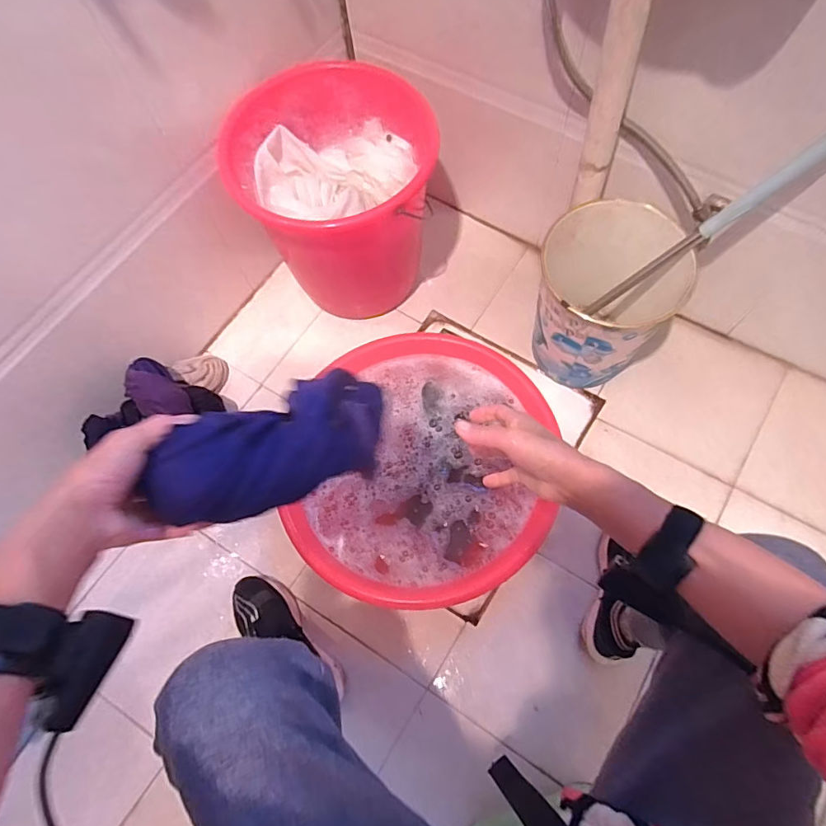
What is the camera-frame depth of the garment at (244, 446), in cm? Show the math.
Opposite edges: (135, 496), (384, 409)
Physical size parallel to the image plane ≈ 22.6 cm
Size in pixels = √((384 - 135)² + (496 - 409)²) = 264 px
Focal length ≈ 470 px
Distance from the camera = focal length × physical size / size in pixels = 470 × 22.6 / 264 = 40.2 cm
